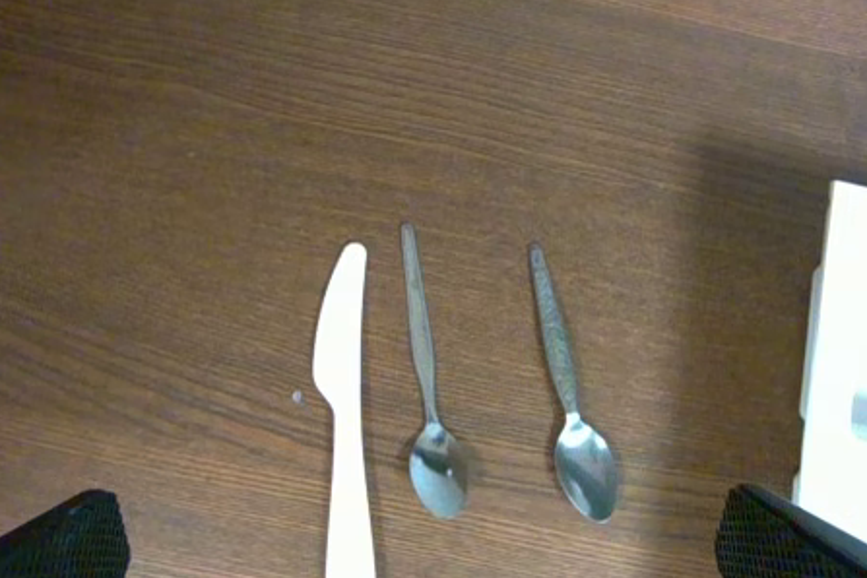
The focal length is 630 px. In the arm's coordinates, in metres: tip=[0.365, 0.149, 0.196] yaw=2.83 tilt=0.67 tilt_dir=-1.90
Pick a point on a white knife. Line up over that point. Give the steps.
White knife: pixel (336, 348)
Going straight down, the gripper lands at: (414, 464)
Error right in the picture ≈ -0.039 m
Error up in the picture ≈ 0.055 m
Picture right, in the arm's axes = (cos(yaw), sin(yaw)) = (cos(2.83), sin(2.83)) = (-0.952, 0.307)
Picture up, in the arm's axes = (-sin(yaw), cos(yaw)) = (-0.307, -0.952)
Move = error right * picture right + error up * picture up = -0.039 * (-0.952, 0.307) + 0.055 * (-0.307, -0.952) = (0.020, -0.064) m
New position = tip + move = (0.365, 0.149) + (0.020, -0.064) = (0.385, 0.085) m
Length of the move = sqrt(0.020^2 + (-0.064)^2) = 0.067 m
Lined up before moving (within 0.02 m)? 0.067 >= 0.02, so no
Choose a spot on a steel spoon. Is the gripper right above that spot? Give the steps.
Steel spoon: pixel (586, 466)
Going straight down, the gripper lands at: (414, 464)
Error right in the picture ≈ 0.081 m
Error up in the picture ≈ 0.000 m
Picture right, in the arm's axes = (cos(yaw), sin(yaw)) = (cos(2.83), sin(2.83)) = (-0.952, 0.307)
Picture up, in the arm's axes = (-sin(yaw), cos(yaw)) = (-0.307, -0.952)
Move = error right * picture right + error up * picture up = 0.081 * (-0.952, 0.307) + 0.000 * (-0.307, -0.952) = (-0.077, 0.025) m
New position = tip + move = (0.365, 0.149) + (-0.077, 0.025) = (0.288, 0.174) m
Length of the move = sqrt((-0.077)^2 + 0.025^2) = 0.081 m
Lined up (within 0.02 m)? 0.081 >= 0.02, so no
